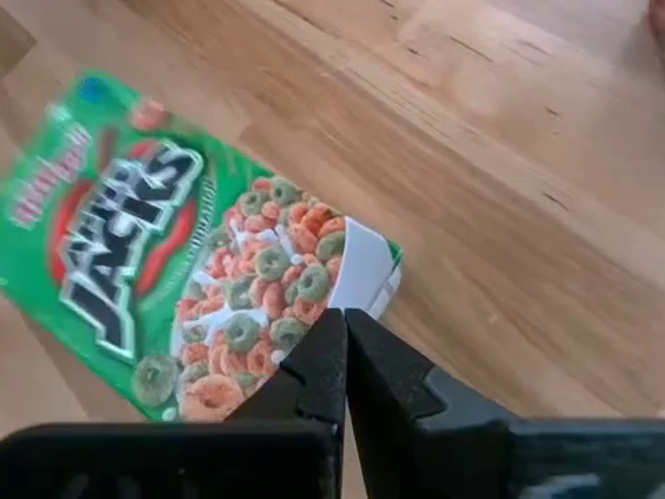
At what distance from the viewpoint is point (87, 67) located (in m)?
0.214

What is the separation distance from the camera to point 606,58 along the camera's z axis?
16.4 centimetres

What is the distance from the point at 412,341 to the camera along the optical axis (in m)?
0.149

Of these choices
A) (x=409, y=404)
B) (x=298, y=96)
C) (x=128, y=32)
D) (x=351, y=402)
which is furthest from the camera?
(x=128, y=32)

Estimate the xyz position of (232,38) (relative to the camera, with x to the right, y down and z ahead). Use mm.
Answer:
(-46, -96, 201)

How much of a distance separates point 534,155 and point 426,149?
37mm

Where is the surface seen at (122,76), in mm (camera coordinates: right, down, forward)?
(-101, -83, 208)

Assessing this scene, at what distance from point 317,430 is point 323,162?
14.7 cm

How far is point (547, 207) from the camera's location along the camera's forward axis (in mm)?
153

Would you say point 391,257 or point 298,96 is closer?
point 391,257

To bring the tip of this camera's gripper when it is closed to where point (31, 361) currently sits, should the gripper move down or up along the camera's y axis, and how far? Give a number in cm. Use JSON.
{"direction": "down", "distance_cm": 2.7}

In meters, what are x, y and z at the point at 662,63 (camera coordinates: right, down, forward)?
(0.113, -0.064, 0.160)

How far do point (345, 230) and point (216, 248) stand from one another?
0.135 feet

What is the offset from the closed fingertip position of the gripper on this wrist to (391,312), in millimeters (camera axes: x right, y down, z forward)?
(16, 3, 43)

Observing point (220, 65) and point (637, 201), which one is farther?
point (220, 65)

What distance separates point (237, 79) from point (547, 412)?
0.563ft

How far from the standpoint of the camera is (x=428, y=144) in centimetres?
16.8

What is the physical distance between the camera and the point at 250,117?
0.187 m

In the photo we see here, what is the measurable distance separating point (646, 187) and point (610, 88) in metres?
0.038

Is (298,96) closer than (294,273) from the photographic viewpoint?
No

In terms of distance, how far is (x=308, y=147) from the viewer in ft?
0.581

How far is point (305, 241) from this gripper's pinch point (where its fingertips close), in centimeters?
3.6

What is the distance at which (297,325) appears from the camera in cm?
13.0

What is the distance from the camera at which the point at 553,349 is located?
14.1 centimetres

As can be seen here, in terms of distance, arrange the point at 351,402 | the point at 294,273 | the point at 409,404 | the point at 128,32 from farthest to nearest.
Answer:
the point at 128,32 > the point at 294,273 > the point at 351,402 > the point at 409,404

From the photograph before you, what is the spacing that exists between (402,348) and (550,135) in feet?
0.380

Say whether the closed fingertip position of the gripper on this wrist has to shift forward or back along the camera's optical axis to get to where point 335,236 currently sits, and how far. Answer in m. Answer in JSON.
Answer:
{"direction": "forward", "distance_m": 0.026}
